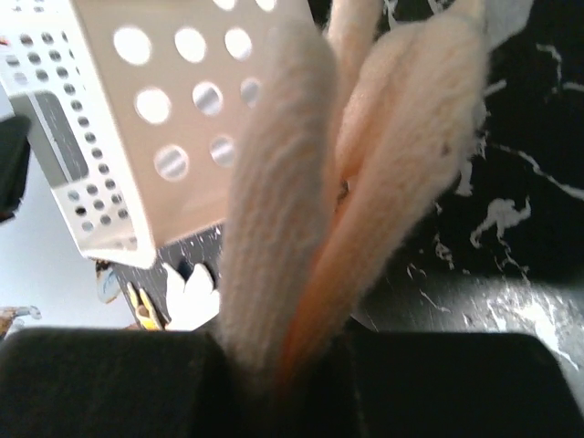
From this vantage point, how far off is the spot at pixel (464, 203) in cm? 12 centimeters.
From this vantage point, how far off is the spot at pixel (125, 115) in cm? 10 centimeters.
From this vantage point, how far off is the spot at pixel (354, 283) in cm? 7 centimeters.
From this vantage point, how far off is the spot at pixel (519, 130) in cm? 10 centimeters.
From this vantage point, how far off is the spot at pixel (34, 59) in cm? 28 centimeters.
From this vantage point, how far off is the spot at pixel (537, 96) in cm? 9 centimeters.
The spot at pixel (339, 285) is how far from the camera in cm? 7 centimeters.
